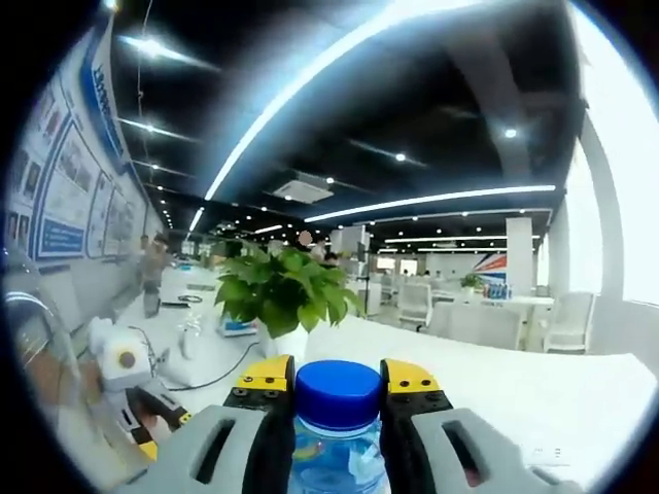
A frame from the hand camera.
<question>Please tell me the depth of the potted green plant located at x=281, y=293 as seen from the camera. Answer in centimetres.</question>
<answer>Somewhere near 46.5 cm.</answer>
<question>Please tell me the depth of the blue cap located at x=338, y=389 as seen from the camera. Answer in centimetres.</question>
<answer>Somewhere near 7.4 cm.</answer>
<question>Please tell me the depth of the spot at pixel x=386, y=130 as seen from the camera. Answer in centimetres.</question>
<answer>Somewhere near 243.6 cm.</answer>
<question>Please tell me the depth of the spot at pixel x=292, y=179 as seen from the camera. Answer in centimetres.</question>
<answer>Somewhere near 381.7 cm.</answer>
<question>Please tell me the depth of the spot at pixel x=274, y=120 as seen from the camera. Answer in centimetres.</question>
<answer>Somewhere near 242.6 cm.</answer>
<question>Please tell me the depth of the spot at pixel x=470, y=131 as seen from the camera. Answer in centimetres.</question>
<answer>Somewhere near 204.6 cm.</answer>
